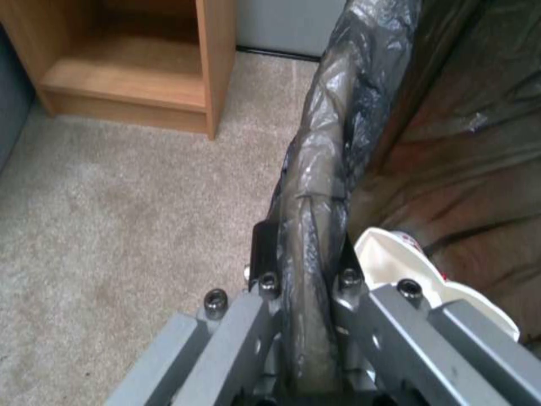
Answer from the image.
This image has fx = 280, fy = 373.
Find how much deeper the point at x=219, y=193 is than the point at x=62, y=373 in this image. Tell me briefly. Answer: 0.194 meters behind.
Find how much deeper the point at x=269, y=169 is than the point at x=119, y=296 in this image. Tell me briefly. Answer: 0.174 meters behind.
I want to know how far the point at x=266, y=150 is from the camera. Tell me briefly. Answer: 0.681 meters from the camera.
What's the camera's distance to the point at x=141, y=185? Tell me briefly. Answer: Somewhere near 0.599 meters.
What distance is the point at x=183, y=142 from the camera at? Answer in a sentence. Answer: I'd say 0.674 meters.
Tell me how far it is between the point at x=119, y=296 and the point at x=219, y=193. Tell me briefly. Answer: ~0.242 meters
